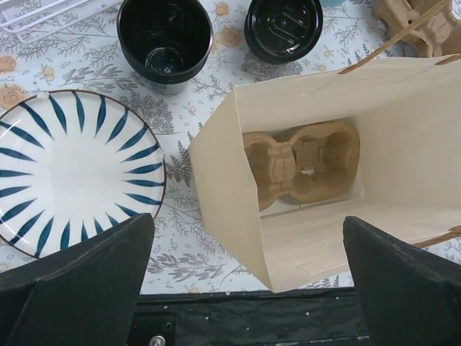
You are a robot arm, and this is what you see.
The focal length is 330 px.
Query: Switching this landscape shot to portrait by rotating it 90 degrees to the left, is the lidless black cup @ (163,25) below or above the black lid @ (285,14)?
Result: below
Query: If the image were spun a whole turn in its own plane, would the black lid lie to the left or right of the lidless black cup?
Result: right
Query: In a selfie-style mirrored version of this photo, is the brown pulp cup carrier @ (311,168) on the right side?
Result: no
